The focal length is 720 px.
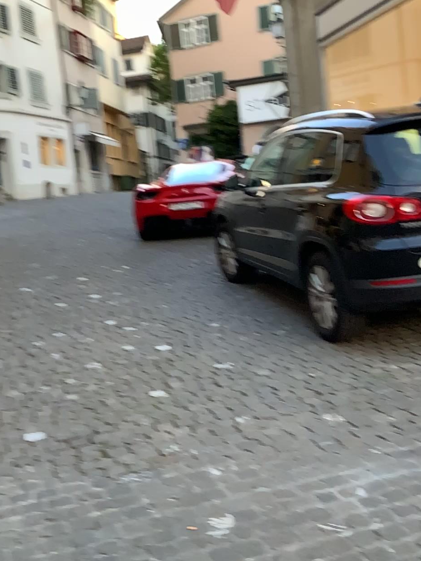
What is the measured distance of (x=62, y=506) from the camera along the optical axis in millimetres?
2931

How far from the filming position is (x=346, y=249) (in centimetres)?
482

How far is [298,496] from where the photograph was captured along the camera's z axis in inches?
116

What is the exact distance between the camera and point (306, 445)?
3.46m

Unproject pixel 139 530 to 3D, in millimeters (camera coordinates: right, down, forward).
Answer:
(-263, 927, 2720)

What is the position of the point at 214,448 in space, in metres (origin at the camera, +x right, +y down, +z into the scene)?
(0.02, 0.80, 3.48)

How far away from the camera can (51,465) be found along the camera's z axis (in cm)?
334

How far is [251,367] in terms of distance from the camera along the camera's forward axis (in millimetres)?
4768

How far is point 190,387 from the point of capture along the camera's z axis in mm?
4437

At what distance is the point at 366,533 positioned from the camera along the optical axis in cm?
264

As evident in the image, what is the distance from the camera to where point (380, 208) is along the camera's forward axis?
186 inches
